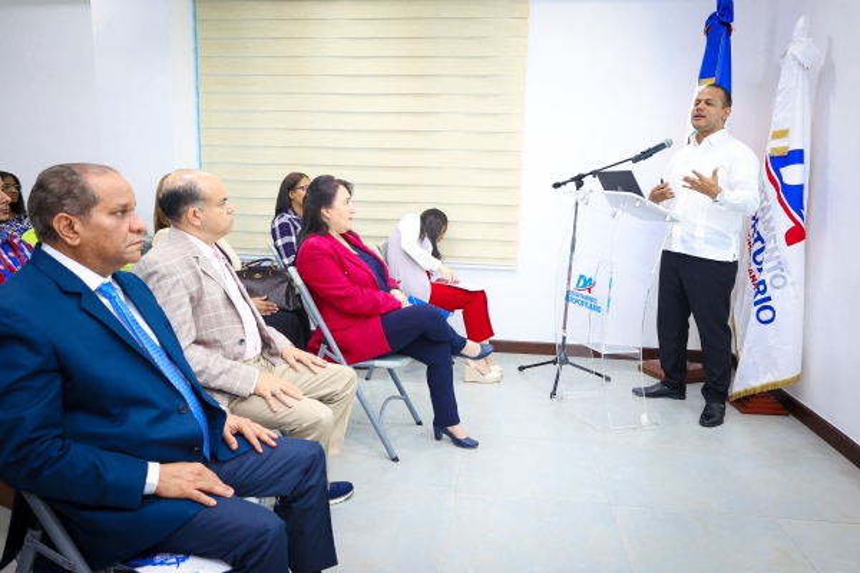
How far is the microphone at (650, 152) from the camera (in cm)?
308.4
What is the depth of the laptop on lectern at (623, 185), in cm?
315.4
